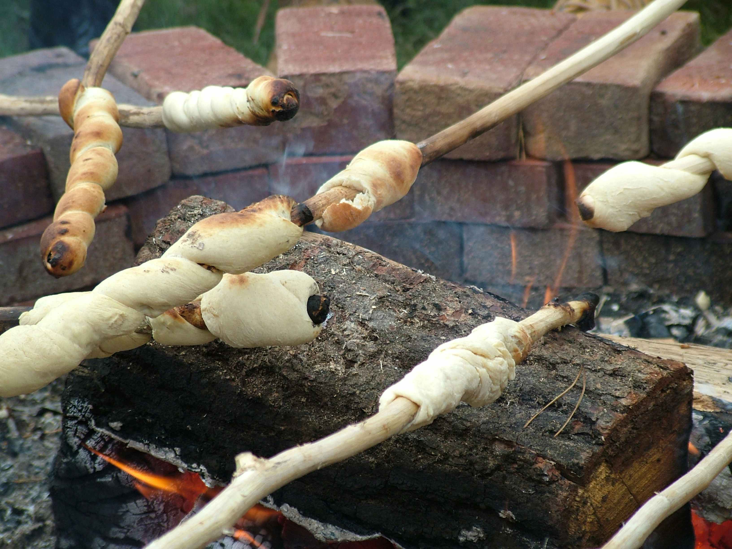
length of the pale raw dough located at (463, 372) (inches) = 3.8
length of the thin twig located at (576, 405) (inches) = 1.9
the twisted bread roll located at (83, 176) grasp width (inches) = 1.3
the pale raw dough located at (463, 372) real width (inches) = 1.7
